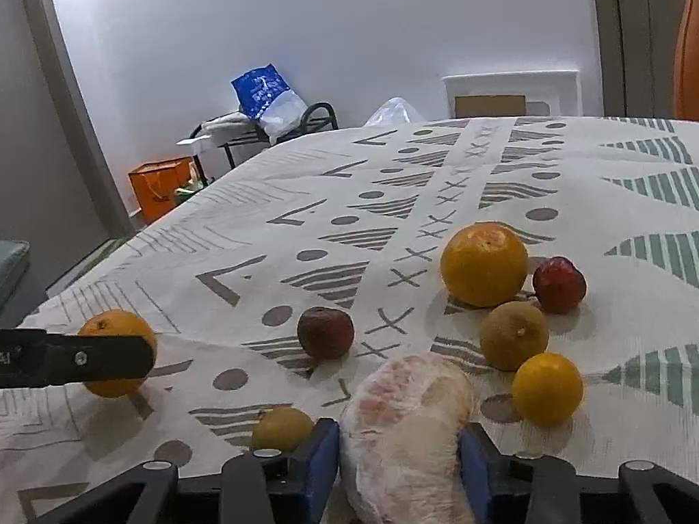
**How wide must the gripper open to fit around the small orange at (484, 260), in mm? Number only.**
40

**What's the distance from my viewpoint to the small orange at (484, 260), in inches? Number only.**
8.7

